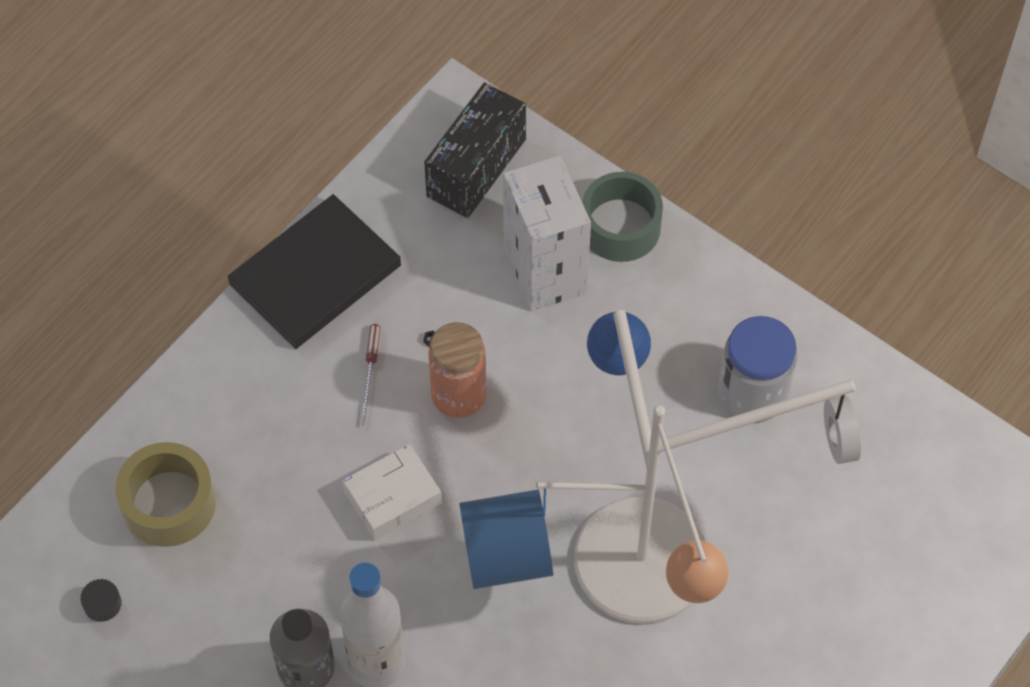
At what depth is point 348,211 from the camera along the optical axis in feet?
9.004

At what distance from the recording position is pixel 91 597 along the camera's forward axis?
2520mm

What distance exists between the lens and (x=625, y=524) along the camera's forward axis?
2.567m

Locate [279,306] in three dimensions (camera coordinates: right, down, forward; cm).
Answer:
(-26.5, -4.2, 268.6)

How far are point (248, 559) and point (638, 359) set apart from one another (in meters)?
0.483

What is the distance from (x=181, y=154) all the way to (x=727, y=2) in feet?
3.019

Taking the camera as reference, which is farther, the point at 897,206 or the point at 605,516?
the point at 897,206

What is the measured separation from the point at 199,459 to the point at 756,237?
1347 millimetres

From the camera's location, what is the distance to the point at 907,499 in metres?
2.597

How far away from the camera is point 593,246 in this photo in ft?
8.973

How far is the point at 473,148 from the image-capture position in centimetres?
272.0

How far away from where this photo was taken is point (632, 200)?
2.775 meters

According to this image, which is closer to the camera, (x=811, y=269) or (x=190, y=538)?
(x=190, y=538)

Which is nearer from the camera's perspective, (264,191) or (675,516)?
(675,516)

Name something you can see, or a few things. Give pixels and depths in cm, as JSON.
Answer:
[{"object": "jar", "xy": [457, 370], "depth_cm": 254.4}, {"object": "ball", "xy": [697, 573], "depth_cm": 212.2}]

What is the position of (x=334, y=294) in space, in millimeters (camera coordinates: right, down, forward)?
(-204, -56, 2693)

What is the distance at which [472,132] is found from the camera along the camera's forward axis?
2.730 meters

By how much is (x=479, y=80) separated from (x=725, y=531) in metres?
0.649
